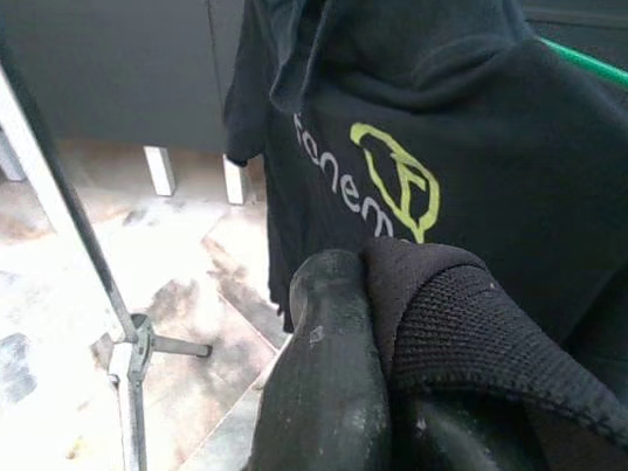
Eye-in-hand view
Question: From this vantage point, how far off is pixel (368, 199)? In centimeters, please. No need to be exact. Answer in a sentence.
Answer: The estimated depth of pixel (368, 199) from the camera is 30 cm.

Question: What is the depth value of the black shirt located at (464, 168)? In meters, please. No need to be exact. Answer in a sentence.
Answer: The estimated depth of the black shirt located at (464, 168) from the camera is 0.20 m.

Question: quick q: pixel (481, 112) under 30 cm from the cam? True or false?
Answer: True.

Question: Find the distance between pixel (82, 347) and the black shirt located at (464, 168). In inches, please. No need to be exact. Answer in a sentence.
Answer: Between pixel (82, 347) and the black shirt located at (464, 168), the distance is 36 in.

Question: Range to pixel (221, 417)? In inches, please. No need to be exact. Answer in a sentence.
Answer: The distance between the lens and pixel (221, 417) is 33 in.

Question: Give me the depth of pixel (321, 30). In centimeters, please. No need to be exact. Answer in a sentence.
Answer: From the viewpoint of this photo, pixel (321, 30) is 23 cm away.

